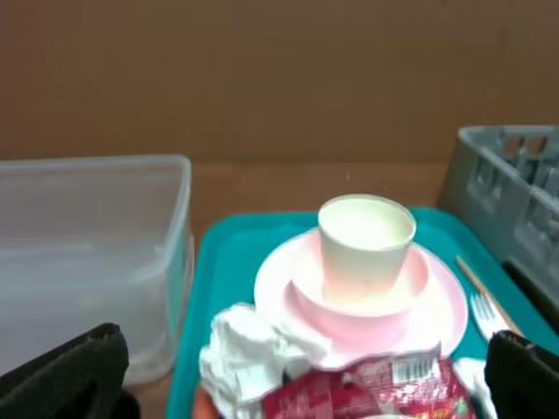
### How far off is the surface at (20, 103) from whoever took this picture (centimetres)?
about 59.8 cm

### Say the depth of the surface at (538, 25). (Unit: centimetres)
about 52.6 cm

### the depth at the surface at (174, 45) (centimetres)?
about 55.5 cm

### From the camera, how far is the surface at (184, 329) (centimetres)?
about 31.1 cm

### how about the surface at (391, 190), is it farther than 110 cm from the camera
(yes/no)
no

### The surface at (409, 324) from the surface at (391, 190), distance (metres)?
about 0.274 m

